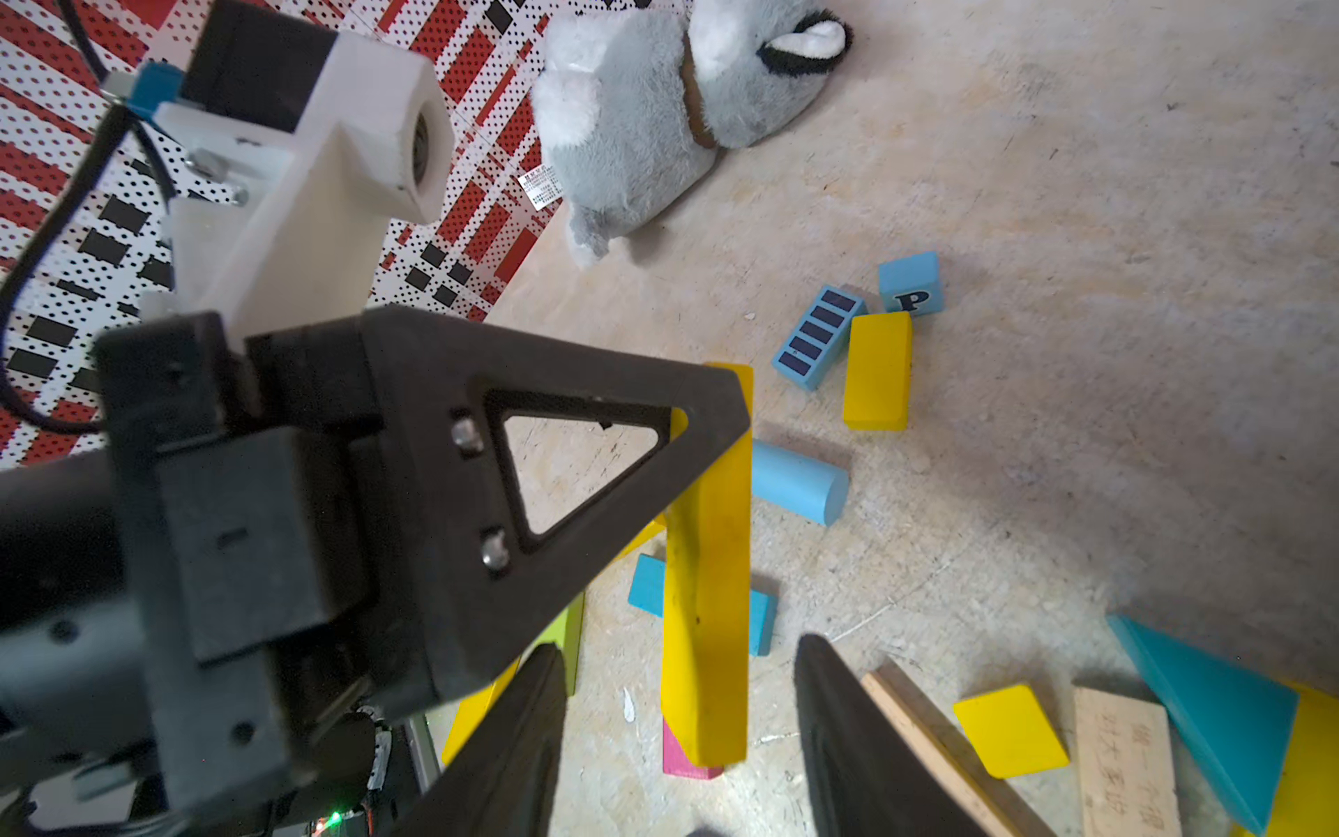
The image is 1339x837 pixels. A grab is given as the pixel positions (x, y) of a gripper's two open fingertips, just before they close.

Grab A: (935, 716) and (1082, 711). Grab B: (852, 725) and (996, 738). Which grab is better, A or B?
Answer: A

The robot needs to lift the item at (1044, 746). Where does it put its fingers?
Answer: [[929, 716], [1096, 723]]

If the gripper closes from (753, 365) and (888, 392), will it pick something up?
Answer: No

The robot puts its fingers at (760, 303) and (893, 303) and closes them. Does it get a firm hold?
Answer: No

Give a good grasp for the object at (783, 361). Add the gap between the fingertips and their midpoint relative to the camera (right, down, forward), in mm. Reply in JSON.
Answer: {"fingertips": [[786, 328], [933, 349]], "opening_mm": 87, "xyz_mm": [106, -41, 277]}

